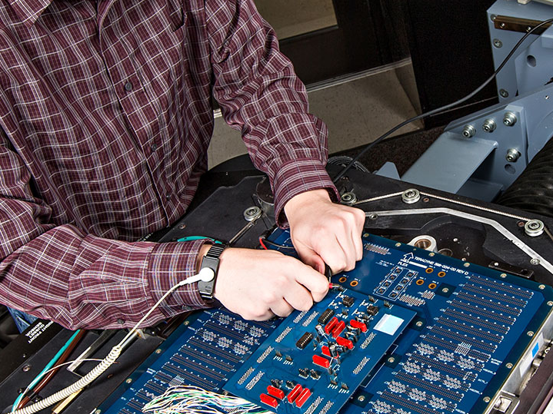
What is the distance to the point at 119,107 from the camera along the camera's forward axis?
159cm

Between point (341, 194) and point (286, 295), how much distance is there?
34cm

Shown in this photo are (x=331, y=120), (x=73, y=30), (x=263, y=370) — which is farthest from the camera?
(x=331, y=120)

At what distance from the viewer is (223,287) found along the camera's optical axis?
1.25m

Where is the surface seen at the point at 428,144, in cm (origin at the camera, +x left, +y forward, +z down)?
(-64, 361, -26)

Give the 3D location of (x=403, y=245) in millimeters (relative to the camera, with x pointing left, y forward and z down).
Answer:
(-191, 1298, 57)

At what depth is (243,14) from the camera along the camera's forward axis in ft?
5.64

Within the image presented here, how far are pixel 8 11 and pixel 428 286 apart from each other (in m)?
0.78

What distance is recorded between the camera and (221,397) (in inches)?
45.2

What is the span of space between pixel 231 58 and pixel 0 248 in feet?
1.90

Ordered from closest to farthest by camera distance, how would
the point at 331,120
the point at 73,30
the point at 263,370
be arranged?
the point at 263,370, the point at 73,30, the point at 331,120

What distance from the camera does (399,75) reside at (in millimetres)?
3874

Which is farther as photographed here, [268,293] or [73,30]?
[73,30]

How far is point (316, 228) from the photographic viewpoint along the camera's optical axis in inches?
51.6

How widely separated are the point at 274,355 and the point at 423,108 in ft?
8.12

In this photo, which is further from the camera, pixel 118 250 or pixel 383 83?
pixel 383 83

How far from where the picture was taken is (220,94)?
1776 millimetres

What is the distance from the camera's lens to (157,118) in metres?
1.65

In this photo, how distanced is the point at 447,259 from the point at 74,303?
0.55 m

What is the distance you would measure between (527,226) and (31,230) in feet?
2.50

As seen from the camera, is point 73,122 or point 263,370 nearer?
point 263,370

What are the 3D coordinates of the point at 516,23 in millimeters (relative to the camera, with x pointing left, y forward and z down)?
(-606, 2124, -464)

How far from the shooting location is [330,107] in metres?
3.87
